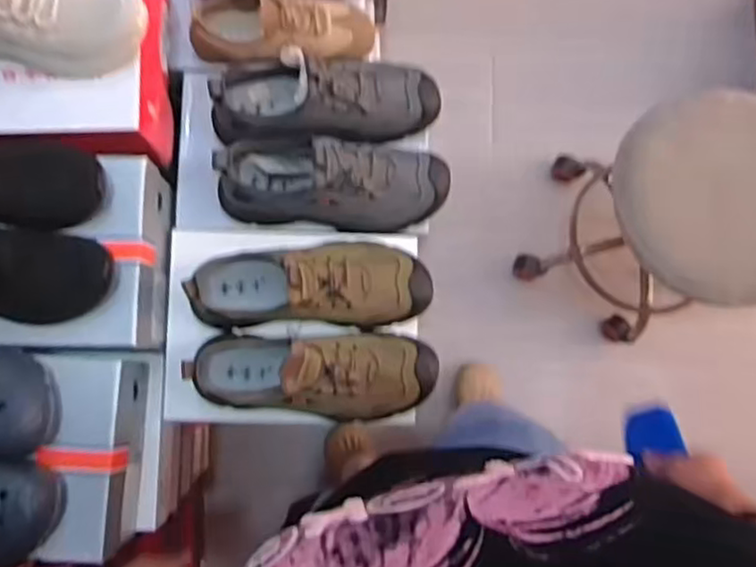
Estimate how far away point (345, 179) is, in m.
0.73
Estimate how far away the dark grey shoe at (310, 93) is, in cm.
78.5
